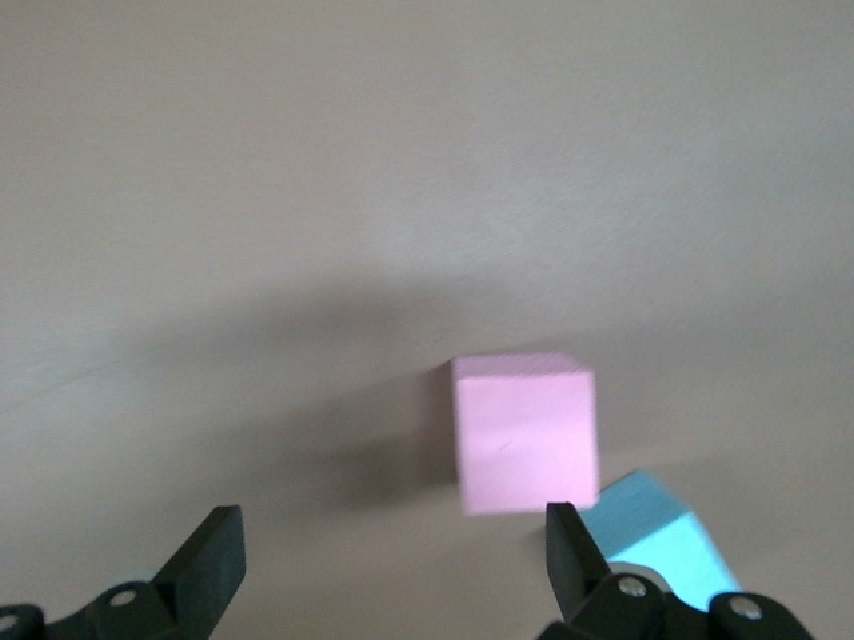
In the image, should the blue block at 638,526 move up or down to reach the pink block at 526,406?
up
Moving the gripper left: does that take it toward the blue block at 638,526? Reply YES or NO.
NO.
Should the robot shift its gripper right or left to make more space between the gripper and the pink block at 526,406?
left
